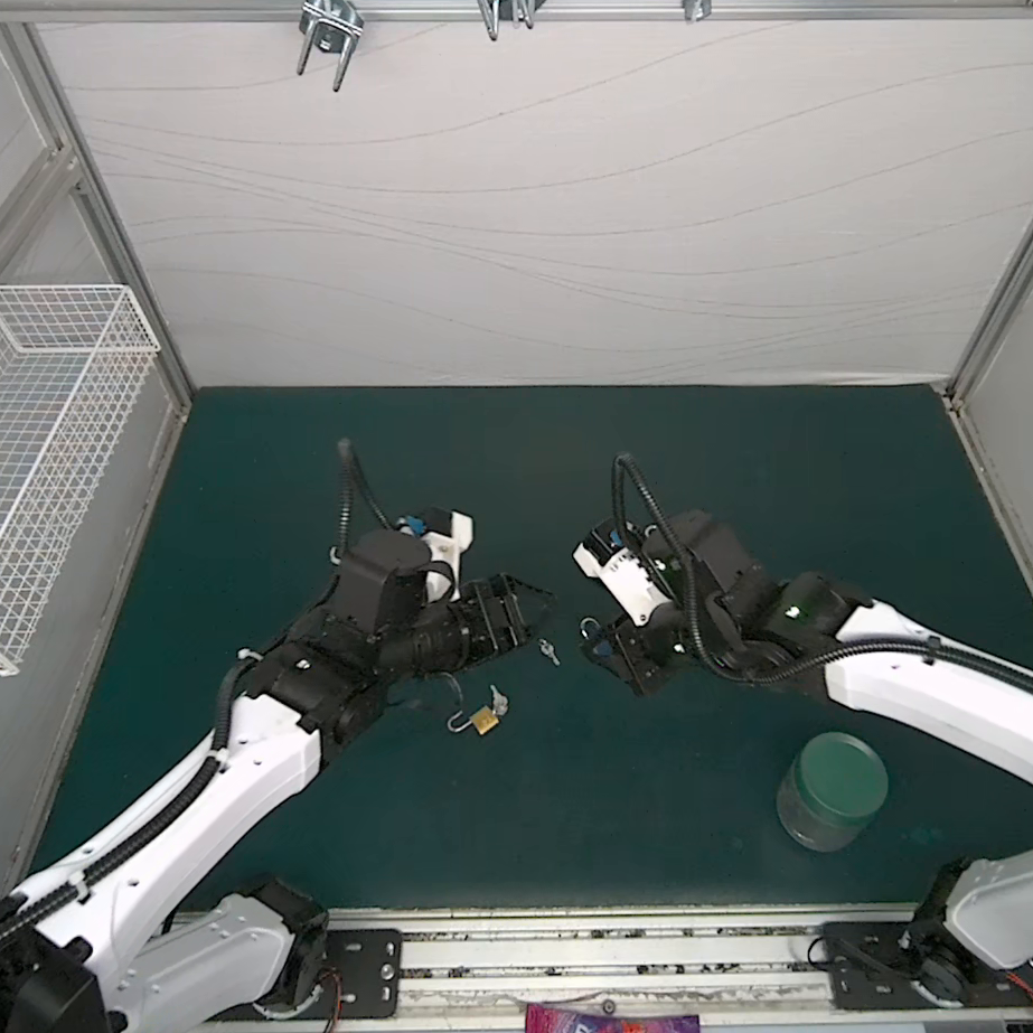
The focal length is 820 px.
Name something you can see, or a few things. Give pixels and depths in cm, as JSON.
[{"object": "brass padlock with key", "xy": [484, 720], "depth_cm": 90.4}, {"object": "aluminium base rail", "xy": [708, 969], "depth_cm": 76.8}]
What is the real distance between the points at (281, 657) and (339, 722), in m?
0.065
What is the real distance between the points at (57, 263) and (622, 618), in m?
0.780
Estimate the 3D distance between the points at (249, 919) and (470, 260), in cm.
79.7
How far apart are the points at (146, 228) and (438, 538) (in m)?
0.642
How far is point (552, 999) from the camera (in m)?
0.741
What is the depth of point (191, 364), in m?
1.239
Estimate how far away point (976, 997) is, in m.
0.670
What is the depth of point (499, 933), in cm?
78.5
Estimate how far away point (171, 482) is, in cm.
114.2
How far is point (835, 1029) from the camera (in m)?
0.732
